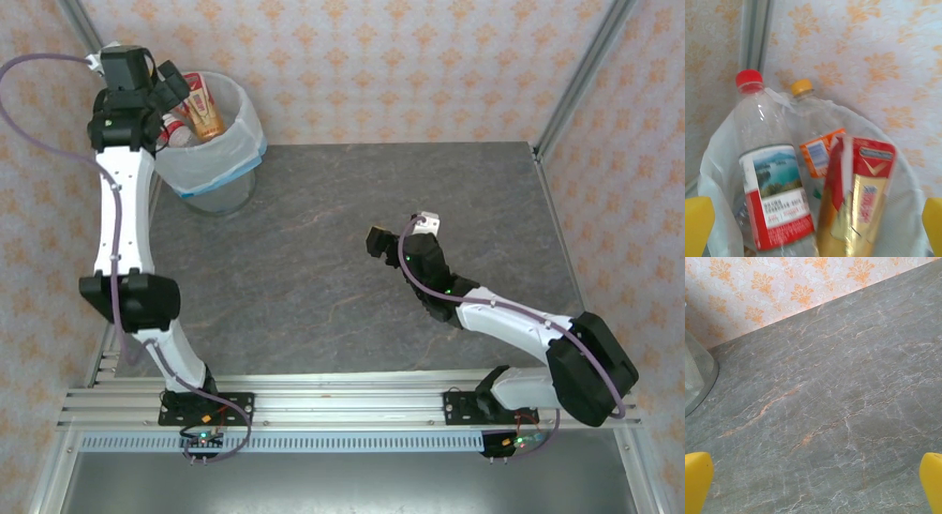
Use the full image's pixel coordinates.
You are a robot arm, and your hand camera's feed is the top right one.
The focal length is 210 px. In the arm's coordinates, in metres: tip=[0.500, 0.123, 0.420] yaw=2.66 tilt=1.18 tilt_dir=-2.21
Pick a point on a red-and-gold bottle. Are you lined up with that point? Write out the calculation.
Red-and-gold bottle: pixel (860, 214)
Where the gripper would land, going straight down: (769, 252)
Gap right in the image ~ 0.081 m
Gap up in the image ~ 0.035 m
Image right, in the arm's axes = (cos(yaw), sin(yaw)) = (cos(2.66), sin(2.66)) = (-0.886, 0.463)
Image up, in the arm's axes = (-sin(yaw), cos(yaw)) = (-0.463, -0.886)
Move = gap right * image right + gap up * image up = 0.081 * (-0.886, 0.463) + 0.035 * (-0.463, -0.886) = (-0.088, 0.006) m
New position = tip + move = (0.500, 0.123) + (-0.088, 0.006) = (0.412, 0.129) m
Length of the move = sqrt((-0.088)**2 + 0.006**2) = 0.088 m
Lined up (within 0.02 m)? 0.088 >= 0.02, so no
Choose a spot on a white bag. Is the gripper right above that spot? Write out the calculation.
White bag: pixel (719, 176)
Where the gripper would land, going straight down: (769, 252)
Gap right in the image ~ -0.057 m
Gap up in the image ~ 0.062 m
Image right, in the arm's axes = (cos(yaw), sin(yaw)) = (cos(2.66), sin(2.66)) = (-0.886, 0.463)
Image up, in the arm's axes = (-sin(yaw), cos(yaw)) = (-0.463, -0.886)
Move = gap right * image right + gap up * image up = -0.057 * (-0.886, 0.463) + 0.062 * (-0.463, -0.886) = (0.022, -0.081) m
New position = tip + move = (0.500, 0.123) + (0.022, -0.081) = (0.522, 0.042) m
Length of the move = sqrt(0.022**2 + (-0.081)**2) = 0.084 m
Lined up (within 0.02 m)? 0.084 >= 0.02, so no
